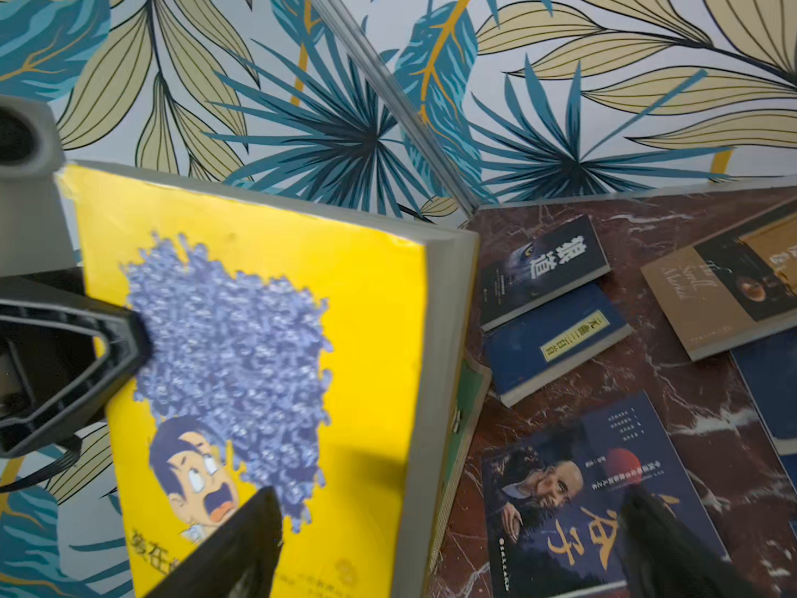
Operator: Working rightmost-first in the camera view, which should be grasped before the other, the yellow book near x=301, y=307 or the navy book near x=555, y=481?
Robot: The navy book
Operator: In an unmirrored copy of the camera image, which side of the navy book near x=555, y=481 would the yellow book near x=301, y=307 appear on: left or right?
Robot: Left
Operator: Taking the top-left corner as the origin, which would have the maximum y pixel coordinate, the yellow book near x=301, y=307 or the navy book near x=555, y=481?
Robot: The navy book
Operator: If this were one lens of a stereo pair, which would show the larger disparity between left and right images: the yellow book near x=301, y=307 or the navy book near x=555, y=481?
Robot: The yellow book
